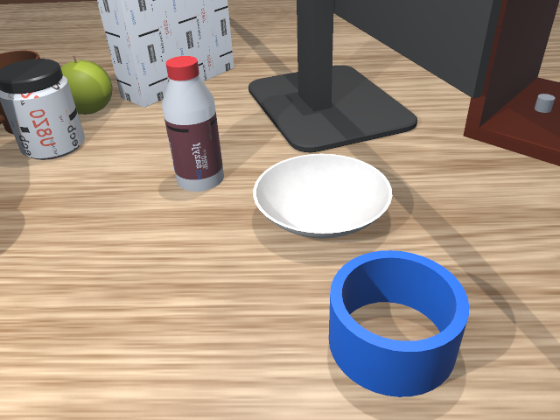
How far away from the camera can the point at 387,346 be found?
306mm

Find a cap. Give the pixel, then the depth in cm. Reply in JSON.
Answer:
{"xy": [544, 103], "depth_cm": 60.3}

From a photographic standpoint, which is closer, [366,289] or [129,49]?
[366,289]

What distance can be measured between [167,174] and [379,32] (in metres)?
0.272

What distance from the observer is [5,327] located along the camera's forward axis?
15.47 inches

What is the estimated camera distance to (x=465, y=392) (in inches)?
13.09

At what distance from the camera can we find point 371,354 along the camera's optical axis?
315 mm

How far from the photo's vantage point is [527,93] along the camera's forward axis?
2.151ft

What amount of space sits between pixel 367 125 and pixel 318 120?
0.204 ft

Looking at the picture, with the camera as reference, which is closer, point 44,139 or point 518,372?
point 518,372

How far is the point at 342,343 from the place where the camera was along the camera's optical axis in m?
0.333

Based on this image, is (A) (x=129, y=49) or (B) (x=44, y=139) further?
(A) (x=129, y=49)

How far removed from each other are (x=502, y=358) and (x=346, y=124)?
34.8cm

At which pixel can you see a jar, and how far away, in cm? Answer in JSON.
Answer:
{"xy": [40, 108], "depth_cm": 55.7}

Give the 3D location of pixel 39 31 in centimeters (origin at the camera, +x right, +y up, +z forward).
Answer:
(-48.6, 36.0, 100.9)

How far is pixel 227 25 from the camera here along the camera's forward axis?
2.509 feet

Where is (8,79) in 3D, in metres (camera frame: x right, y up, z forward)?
(-0.296, 0.142, 0.543)

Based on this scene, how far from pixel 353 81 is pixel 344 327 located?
0.484 metres

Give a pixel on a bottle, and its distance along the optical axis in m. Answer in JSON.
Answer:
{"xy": [192, 127], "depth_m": 0.488}

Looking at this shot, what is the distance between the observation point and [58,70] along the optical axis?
0.565 metres
